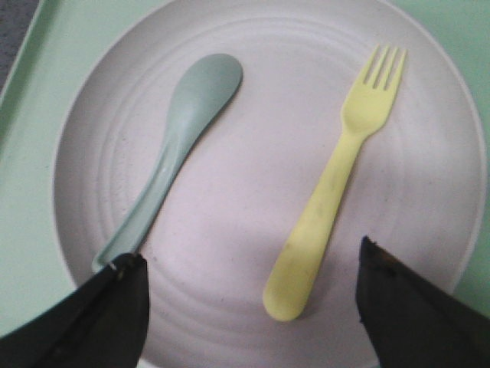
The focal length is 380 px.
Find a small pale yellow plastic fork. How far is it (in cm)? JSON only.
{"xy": [368, 103], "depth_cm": 21.8}
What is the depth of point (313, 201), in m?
0.21
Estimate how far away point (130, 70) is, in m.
0.24
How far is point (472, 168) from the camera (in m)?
0.18
